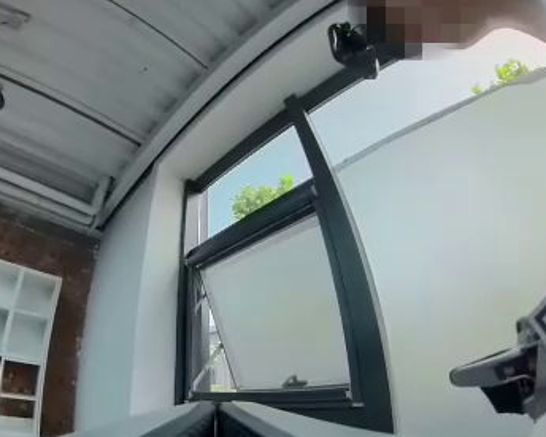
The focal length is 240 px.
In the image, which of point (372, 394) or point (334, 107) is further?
point (334, 107)

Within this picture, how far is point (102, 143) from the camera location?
1.645 meters

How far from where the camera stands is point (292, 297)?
1.020 m

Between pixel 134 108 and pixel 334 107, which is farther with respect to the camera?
pixel 134 108

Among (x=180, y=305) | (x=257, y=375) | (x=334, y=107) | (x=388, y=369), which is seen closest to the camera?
(x=388, y=369)

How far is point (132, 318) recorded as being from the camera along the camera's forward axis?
949 mm

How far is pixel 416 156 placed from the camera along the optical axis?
3.145ft

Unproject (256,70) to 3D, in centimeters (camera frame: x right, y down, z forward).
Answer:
(-5.9, -81.8, 130.1)

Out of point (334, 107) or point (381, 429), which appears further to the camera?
point (334, 107)

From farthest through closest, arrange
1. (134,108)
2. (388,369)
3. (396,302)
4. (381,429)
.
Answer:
(134,108) > (396,302) > (388,369) > (381,429)

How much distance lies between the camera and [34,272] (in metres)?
1.105

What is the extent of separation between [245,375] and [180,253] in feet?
2.696

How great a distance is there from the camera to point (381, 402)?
51.8cm

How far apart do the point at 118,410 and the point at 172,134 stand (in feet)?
5.641

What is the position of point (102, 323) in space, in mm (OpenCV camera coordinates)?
(-1098, 641, 1180)

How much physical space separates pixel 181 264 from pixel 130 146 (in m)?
1.141

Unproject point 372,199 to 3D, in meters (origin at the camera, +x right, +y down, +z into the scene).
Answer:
(0.395, -0.085, 0.985)

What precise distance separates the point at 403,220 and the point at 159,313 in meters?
1.166

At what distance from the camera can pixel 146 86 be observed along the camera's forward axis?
1.460m

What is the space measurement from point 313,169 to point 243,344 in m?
0.877

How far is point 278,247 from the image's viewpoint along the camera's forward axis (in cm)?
118.4

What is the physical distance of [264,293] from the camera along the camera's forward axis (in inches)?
43.73

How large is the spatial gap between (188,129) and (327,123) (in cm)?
86.1
